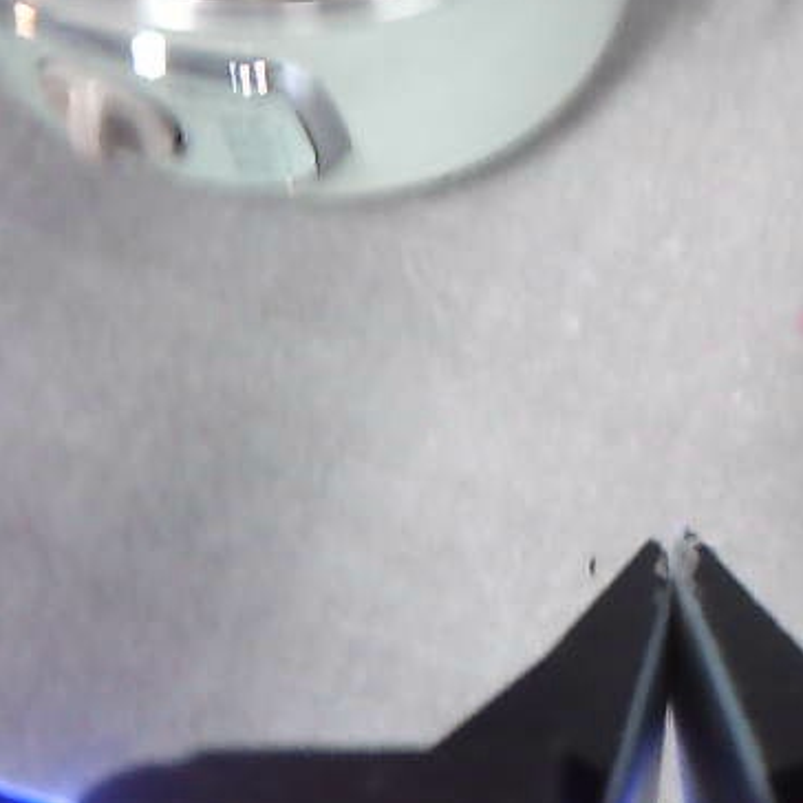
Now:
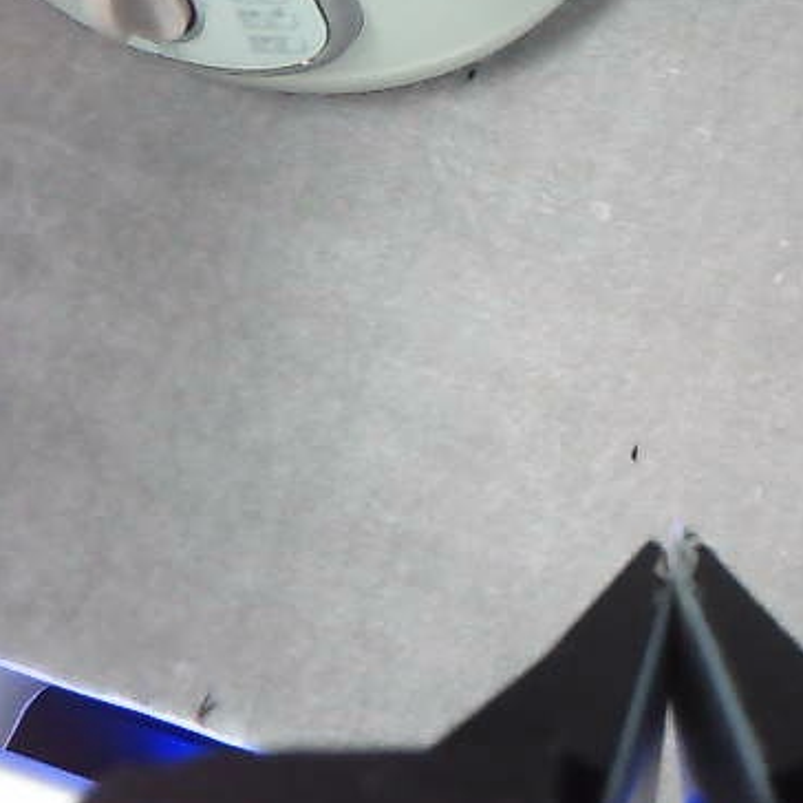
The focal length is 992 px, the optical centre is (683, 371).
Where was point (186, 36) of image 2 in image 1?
[171, 156]
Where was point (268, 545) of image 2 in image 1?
[223, 652]
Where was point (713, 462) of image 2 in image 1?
hidden
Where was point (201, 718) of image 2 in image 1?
out of view
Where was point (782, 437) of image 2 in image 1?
[733, 555]
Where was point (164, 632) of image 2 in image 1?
[115, 738]
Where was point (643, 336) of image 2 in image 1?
[604, 449]
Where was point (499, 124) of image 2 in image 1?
[473, 229]
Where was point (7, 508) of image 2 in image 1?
out of view
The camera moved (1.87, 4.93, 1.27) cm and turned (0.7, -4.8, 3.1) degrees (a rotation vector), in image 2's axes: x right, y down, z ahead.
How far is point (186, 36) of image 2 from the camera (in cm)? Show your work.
Match in image 1: (171, 156)
Lens distortion: small
With the camera's turn undone = (171, 156) rotated by (-0.7, 4.8, -3.1) degrees = (263, 201)
Parallax in y = 201 − 36 = 165 px
Pixels from centre = 201 − 371 = -170 px
Depth = (focal length × move down − pixels from centre × move ahead) ÷ parallax = (992 × 4.93 − (-170) × 1.27) ÷ 165 = (4890.56 − (-215.9)) ÷ 165 = 5106.46 ÷ 165 = 30.9 cm
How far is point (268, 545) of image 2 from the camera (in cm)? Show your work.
Match in image 1: (223, 652)
Lens distortion: small
With the camera's turn undone = (223, 652) rotated by (-0.7, 4.8, -3.1) degrees = (334, 677)
Parallax in y = 677 − 545 = 132 px
Pixels from centre = 677 − 371 = 306 px
Depth = (focal length × move down − pixels from centre × move ahead) ÷ parallax = (992 × 4.93 − 306 × 1.27) ÷ 132 = (4890.56 − 388.62) ÷ 132 = 4501.94 ÷ 132 = 34.1 cm
